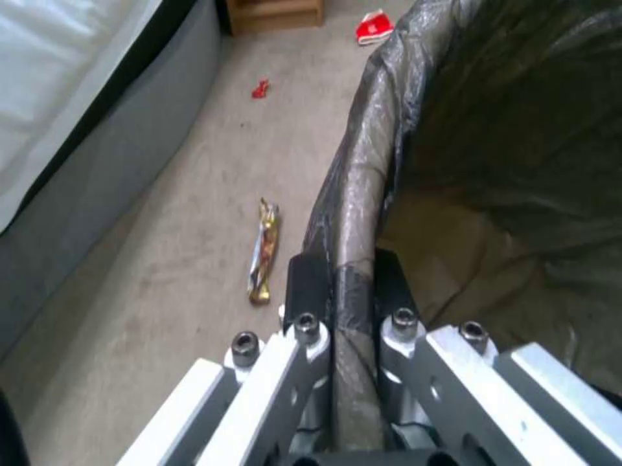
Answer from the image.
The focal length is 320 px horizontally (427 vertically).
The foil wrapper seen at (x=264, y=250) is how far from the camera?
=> 24.7in
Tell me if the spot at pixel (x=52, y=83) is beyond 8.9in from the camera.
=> yep
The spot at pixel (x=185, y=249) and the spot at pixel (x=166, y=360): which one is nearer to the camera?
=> the spot at pixel (x=166, y=360)
